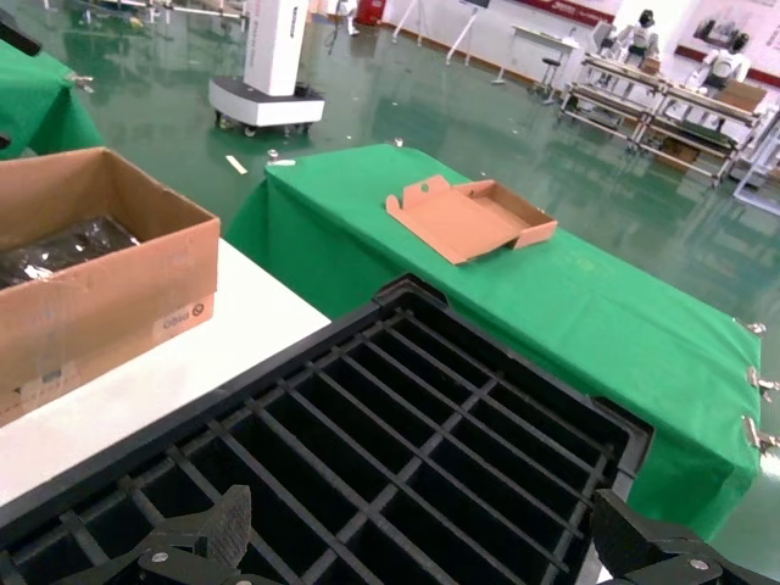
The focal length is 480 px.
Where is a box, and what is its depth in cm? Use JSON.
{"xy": [101, 311], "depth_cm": 50.4}
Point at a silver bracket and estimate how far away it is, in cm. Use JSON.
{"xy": [753, 378], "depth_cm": 103.7}
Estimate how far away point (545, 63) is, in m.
6.873
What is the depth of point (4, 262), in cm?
59.8
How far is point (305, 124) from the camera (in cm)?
352.9
